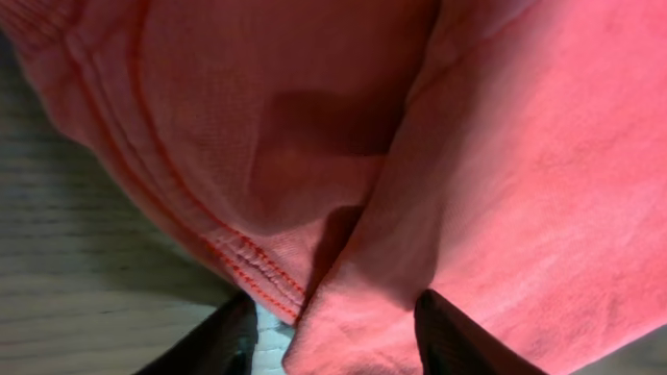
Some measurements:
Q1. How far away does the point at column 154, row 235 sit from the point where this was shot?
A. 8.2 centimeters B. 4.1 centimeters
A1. A. 8.2 centimeters

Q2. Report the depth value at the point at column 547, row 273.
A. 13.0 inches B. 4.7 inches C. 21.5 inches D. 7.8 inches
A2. B. 4.7 inches

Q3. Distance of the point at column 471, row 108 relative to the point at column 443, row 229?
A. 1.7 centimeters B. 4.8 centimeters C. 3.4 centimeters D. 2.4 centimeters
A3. C. 3.4 centimeters

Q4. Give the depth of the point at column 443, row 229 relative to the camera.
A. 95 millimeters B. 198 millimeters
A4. A. 95 millimeters

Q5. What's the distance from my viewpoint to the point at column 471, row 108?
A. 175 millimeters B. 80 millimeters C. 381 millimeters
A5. B. 80 millimeters

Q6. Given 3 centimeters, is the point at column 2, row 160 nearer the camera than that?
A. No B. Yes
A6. A. No

